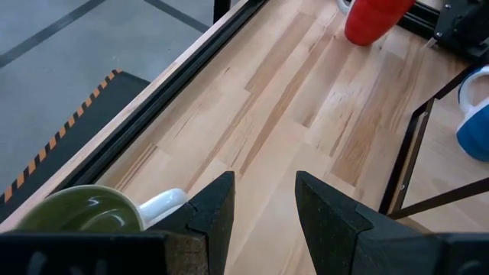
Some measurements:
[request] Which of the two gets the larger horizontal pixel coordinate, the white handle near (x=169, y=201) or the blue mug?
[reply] The blue mug
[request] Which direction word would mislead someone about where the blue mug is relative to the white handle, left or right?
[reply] Left
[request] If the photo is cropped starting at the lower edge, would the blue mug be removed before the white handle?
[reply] No
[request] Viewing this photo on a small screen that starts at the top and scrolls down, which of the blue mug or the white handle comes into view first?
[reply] The blue mug
